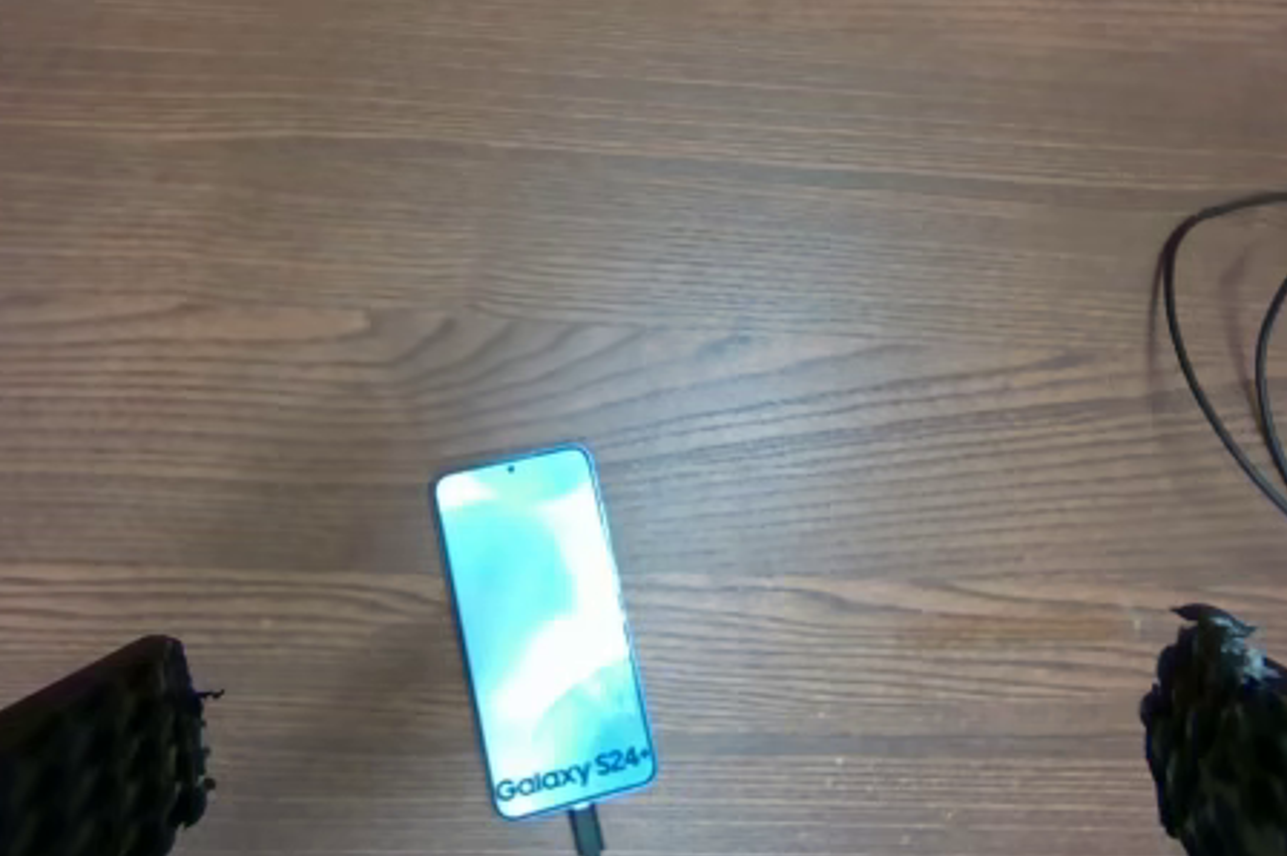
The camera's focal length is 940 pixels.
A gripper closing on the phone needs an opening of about 7.5 cm.
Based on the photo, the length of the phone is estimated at 15.9 cm.
